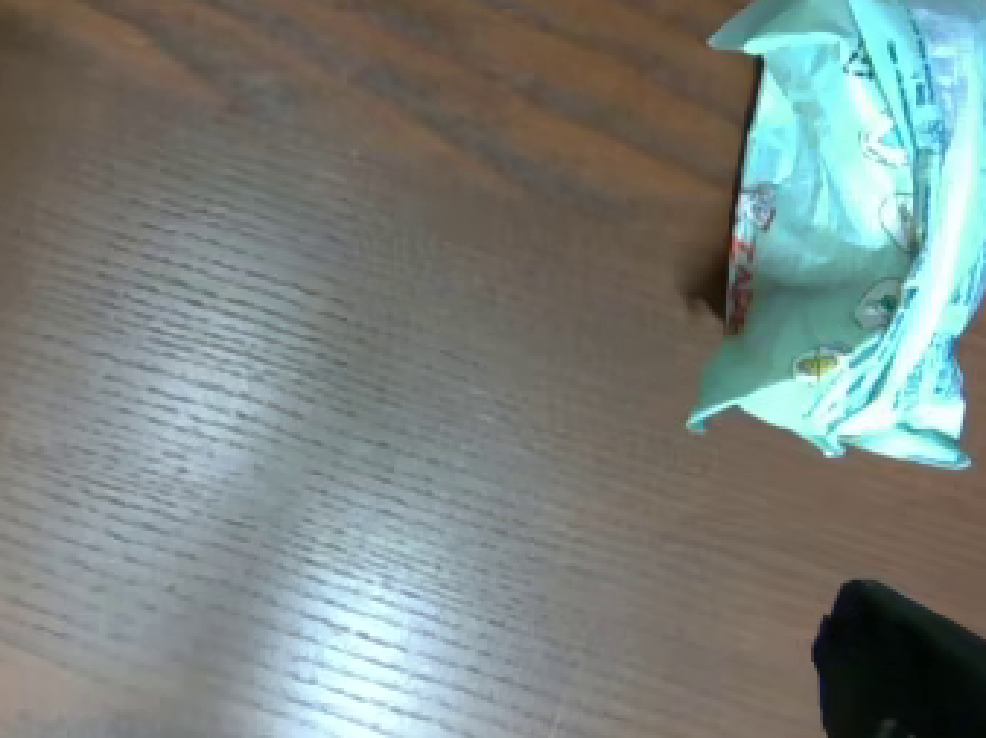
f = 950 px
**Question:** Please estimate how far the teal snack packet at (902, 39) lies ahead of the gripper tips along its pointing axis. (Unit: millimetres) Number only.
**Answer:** 115

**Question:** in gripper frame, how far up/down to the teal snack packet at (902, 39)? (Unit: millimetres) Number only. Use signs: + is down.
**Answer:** -38

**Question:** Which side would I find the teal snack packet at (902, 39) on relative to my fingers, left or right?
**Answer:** right

